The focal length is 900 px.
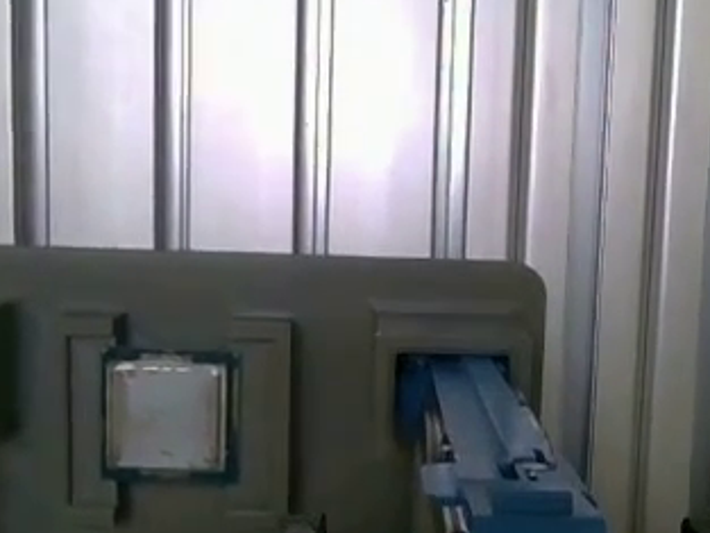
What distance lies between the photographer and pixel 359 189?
0.832ft

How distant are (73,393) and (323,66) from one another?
0.11 m

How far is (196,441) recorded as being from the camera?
0.24 meters

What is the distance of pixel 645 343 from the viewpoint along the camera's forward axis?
255 millimetres

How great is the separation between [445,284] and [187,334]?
0.07 metres

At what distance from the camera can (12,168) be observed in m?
0.26

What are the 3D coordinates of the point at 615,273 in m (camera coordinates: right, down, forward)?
(0.075, 0.002, 0.253)

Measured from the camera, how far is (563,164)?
0.25m

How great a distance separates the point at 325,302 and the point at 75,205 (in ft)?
0.24

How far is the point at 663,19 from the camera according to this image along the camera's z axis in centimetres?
24.7

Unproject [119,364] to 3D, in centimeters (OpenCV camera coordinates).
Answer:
(-6.2, 2.6, 24.3)

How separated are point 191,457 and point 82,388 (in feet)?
0.11

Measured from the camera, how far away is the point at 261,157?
254 mm

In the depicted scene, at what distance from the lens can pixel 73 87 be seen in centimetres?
25.4

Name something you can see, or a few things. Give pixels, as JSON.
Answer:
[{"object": "disk", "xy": [482, 438]}]
